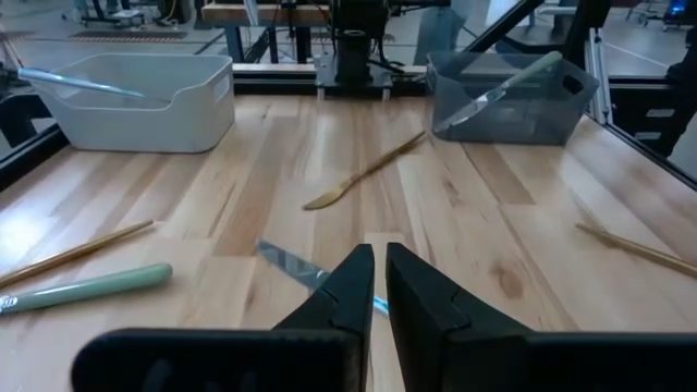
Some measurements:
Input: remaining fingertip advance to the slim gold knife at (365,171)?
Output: around 11.2in
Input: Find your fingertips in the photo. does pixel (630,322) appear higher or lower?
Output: lower
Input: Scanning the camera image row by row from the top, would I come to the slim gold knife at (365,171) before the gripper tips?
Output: yes
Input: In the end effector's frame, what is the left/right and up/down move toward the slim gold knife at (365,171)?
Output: right by 0.2in / down by 2.0in
